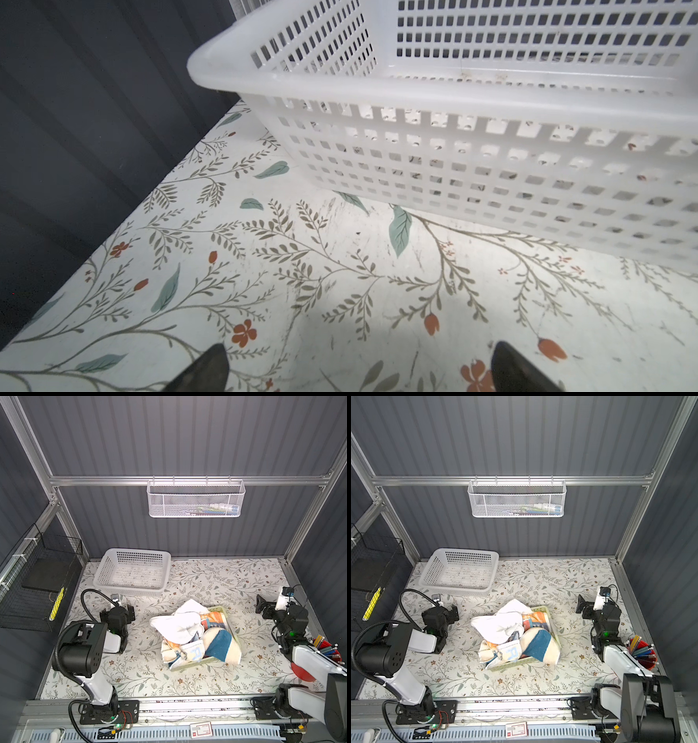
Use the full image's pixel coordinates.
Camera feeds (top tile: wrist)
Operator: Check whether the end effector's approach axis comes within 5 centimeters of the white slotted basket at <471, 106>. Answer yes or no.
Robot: no
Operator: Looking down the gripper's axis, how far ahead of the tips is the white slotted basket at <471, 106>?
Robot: 29 millimeters
